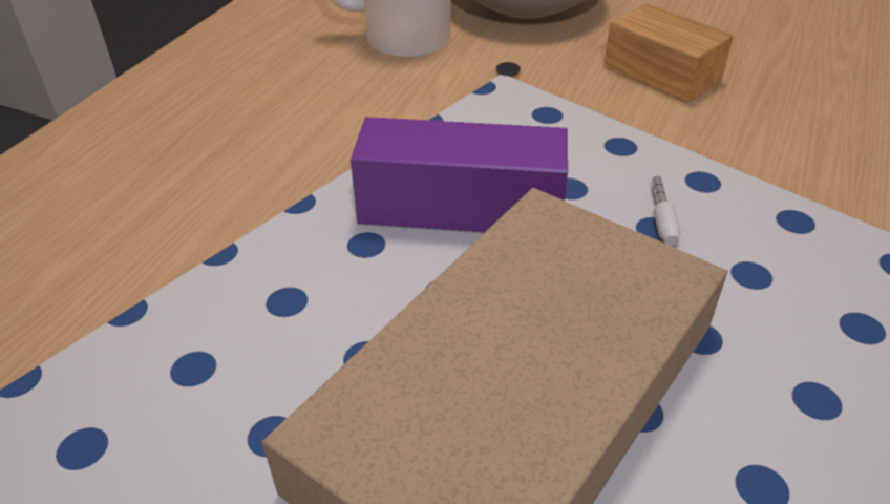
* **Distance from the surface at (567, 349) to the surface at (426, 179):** 141 mm
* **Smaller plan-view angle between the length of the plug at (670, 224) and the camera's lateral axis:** 87°
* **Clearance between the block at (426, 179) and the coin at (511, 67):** 139 mm
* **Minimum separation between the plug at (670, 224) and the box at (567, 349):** 41 mm
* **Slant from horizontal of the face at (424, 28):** 90°
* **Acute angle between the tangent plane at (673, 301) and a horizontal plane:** 0°
